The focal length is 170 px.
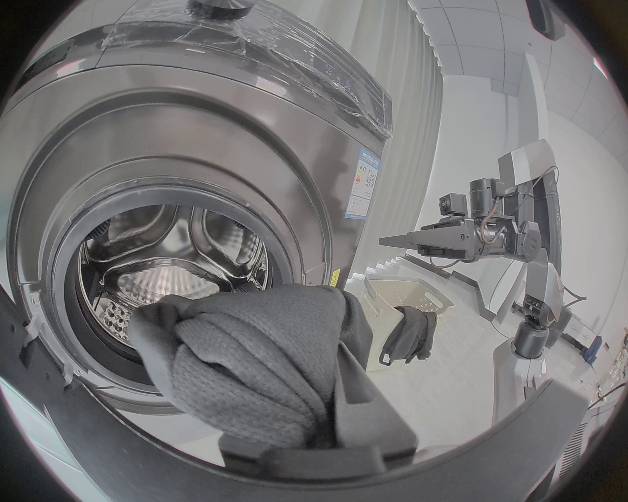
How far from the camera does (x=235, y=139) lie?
12.5 cm

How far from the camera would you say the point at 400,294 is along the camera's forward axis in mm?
778

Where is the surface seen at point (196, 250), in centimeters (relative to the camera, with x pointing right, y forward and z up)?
(-30.4, 38.8, 0.1)

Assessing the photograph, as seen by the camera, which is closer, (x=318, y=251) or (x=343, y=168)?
(x=343, y=168)

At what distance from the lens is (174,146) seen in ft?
0.32

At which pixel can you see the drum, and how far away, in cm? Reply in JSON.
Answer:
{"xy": [163, 268], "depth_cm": 35.5}

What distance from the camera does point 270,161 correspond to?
155 millimetres

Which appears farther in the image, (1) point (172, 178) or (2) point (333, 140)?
(2) point (333, 140)

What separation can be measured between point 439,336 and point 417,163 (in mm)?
1581

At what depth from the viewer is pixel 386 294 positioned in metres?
0.75

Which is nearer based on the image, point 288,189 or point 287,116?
point 287,116

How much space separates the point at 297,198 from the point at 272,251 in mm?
70

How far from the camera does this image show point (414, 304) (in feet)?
2.51

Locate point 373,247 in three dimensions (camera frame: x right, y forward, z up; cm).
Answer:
(51.5, 142.3, 2.5)

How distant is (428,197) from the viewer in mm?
2006

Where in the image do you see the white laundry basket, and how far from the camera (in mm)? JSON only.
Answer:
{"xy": [405, 301], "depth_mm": 802}

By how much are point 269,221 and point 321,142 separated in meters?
0.11

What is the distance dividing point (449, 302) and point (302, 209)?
0.77 metres

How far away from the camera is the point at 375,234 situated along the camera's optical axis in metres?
1.35
